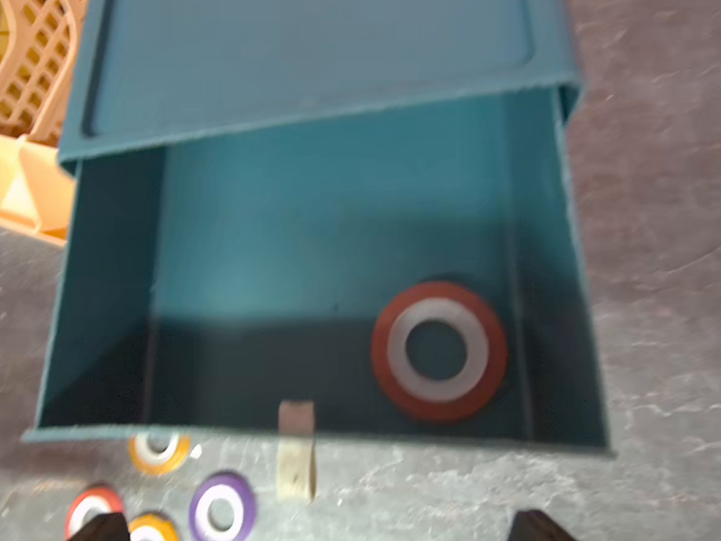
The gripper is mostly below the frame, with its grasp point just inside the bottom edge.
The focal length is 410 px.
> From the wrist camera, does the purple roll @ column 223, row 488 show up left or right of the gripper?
left
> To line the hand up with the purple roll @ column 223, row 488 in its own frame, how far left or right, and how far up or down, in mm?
73 millimetres to the left, 184 millimetres down
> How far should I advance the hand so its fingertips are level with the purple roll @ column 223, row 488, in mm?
roughly 172 millimetres
